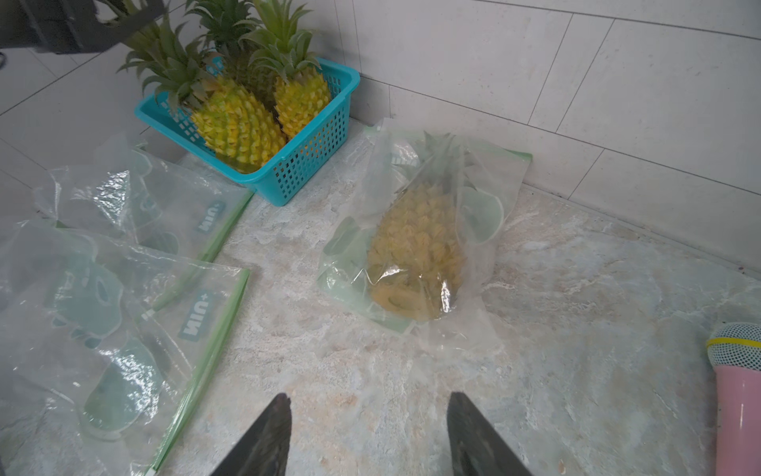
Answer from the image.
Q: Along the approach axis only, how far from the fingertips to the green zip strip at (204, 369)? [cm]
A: The axial distance from the jaws to the green zip strip at (204, 369) is 18.8cm.
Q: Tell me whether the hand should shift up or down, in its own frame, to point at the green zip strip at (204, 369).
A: In the gripper frame, the vertical direction toward the green zip strip at (204, 369) is down.
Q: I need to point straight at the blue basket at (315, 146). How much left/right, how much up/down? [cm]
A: Lining the jaws up with the blue basket at (315, 146) requires a translation of 9.3cm left and 3.7cm up.
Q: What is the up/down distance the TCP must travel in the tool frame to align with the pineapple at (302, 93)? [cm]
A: The TCP, moving up or down in the tool frame to center on the pineapple at (302, 93), needs to go 10.9cm up.
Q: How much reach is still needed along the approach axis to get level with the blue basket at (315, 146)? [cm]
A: Depth-wise, along the approach, the blue basket at (315, 146) lies in front of the fingers by 40.8cm.
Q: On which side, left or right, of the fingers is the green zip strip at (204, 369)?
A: Relative to my fingers, the green zip strip at (204, 369) is on my left.
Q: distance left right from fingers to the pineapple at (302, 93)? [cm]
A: The side offset from the fingertips to the pineapple at (302, 93) works out to 10.7cm left.
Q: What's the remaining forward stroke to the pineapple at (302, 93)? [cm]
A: Along the gripper's pointing direction, the pineapple at (302, 93) lies ahead of the fingertips by 40.8cm.
